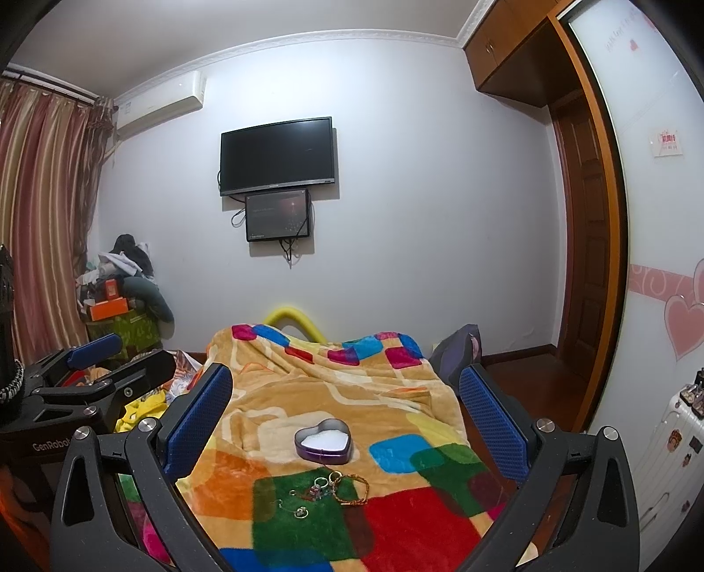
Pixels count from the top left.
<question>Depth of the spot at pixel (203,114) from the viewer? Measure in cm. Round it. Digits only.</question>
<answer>147</answer>
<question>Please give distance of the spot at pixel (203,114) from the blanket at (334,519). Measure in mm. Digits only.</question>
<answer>2223</answer>
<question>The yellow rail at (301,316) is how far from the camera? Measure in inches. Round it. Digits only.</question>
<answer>67</answer>
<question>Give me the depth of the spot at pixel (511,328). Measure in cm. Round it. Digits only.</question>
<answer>174</answer>
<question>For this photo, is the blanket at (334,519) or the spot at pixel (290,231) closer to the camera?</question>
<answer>blanket at (334,519)</answer>
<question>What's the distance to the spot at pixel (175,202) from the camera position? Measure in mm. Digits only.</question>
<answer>1589</answer>
